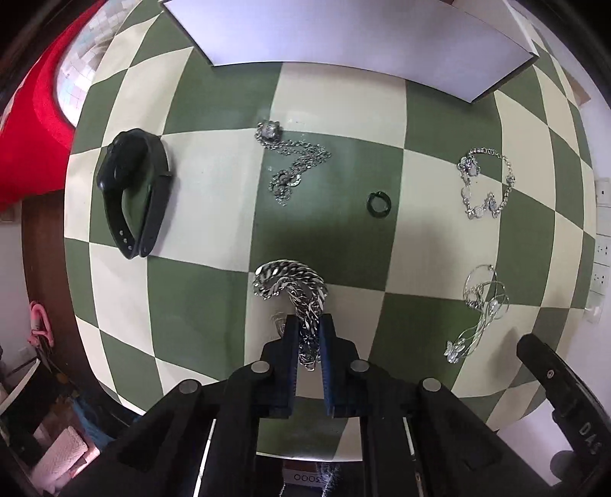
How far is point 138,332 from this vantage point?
134mm

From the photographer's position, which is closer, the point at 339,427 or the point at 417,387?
the point at 417,387

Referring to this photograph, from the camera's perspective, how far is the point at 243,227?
11.7 cm

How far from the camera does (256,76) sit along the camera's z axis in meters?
0.101

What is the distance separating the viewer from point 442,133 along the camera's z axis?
10.1 cm

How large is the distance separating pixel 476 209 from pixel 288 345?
12.5cm

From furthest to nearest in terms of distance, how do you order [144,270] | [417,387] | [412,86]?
[144,270], [412,86], [417,387]

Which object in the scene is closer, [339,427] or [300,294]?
[300,294]

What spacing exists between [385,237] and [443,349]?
83 millimetres

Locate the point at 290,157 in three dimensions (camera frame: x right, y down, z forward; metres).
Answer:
(-0.008, -0.051, 0.109)

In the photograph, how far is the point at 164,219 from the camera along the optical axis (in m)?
0.119

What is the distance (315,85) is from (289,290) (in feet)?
0.363

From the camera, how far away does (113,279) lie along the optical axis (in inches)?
5.06

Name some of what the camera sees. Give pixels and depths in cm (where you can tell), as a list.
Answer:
- small dark ring (379,203)
- white cardboard box (343,34)
- thin tangled silver necklace (490,309)
- silver charm bracelet (485,183)
- green-and-cream chequered tabletop (214,301): 12.5 cm
- heavy silver curb-link chain (291,292)

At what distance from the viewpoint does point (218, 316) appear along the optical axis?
0.415 feet

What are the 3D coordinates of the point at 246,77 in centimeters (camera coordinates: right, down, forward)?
(-3.5, -10.5, 10.1)

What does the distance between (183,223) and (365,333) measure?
120 millimetres

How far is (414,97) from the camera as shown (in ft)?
0.324
